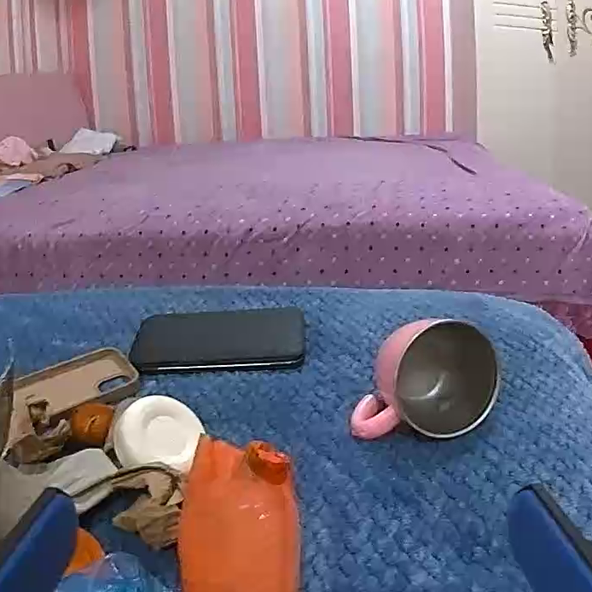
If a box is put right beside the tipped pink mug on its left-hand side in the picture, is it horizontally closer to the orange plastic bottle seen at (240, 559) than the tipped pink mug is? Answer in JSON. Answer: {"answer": "yes"}
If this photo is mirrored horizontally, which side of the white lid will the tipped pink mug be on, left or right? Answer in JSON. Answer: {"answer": "left"}
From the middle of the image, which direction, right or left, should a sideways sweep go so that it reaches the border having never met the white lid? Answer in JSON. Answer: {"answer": "right"}
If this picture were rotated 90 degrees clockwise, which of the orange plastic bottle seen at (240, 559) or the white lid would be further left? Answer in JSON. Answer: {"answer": "the orange plastic bottle"}
